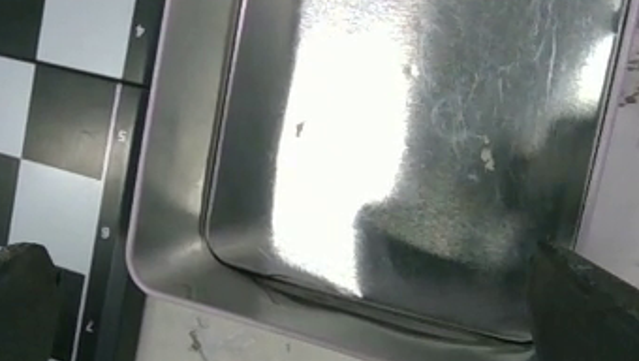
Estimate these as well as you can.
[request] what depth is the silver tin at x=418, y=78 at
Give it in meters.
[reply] 0.240 meters
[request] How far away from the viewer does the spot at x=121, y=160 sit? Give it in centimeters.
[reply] 25.8 centimeters
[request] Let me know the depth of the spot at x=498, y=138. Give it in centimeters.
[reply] 23.4 centimeters
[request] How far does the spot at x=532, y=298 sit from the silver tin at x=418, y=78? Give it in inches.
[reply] 4.1 inches
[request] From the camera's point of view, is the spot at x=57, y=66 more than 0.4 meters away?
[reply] No
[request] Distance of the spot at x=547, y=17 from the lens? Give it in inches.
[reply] 8.9 inches
